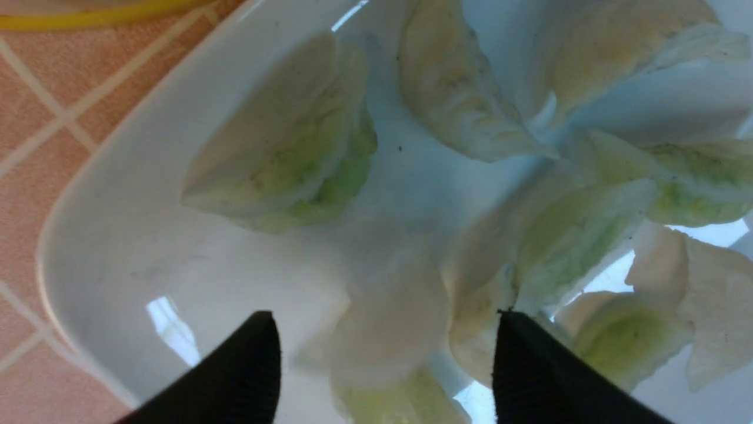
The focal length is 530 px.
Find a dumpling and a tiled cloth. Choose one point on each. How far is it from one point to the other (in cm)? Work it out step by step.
Dumpling: at (453, 98), depth ≈ 12.6 cm
Tiled cloth: at (79, 75), depth ≈ 13.5 cm
Difference in the image plane ≈ 9.4 cm
Depth difference = 13.5 - 12.6 = 0.9 cm
Total distance = sqrt(difference in the image plane^2 + depth difference^2) = sqrt(9.4^2 + 0.9^2) = 9.4 cm
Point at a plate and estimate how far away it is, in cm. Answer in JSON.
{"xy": [157, 275], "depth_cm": 13.3}
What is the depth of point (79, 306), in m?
0.132
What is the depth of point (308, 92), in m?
0.126
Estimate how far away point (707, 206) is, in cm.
14.3
